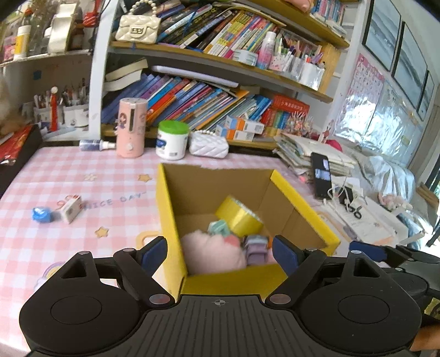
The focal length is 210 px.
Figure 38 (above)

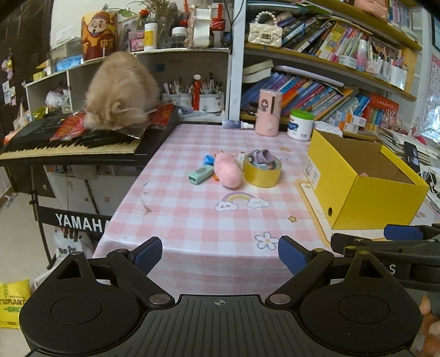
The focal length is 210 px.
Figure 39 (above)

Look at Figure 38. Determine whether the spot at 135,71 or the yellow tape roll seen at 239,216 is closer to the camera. yellow tape roll seen at 239,216
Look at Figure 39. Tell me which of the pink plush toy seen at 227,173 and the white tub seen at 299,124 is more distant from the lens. white tub
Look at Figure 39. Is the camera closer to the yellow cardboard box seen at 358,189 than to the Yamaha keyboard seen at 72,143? Yes
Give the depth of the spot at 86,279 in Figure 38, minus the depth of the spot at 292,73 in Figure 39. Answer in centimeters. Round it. -67
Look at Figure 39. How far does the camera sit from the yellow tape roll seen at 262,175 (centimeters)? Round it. 43
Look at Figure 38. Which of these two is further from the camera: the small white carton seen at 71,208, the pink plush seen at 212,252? small white carton
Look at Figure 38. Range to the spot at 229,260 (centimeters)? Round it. 25
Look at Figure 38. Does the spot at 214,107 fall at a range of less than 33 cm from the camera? No
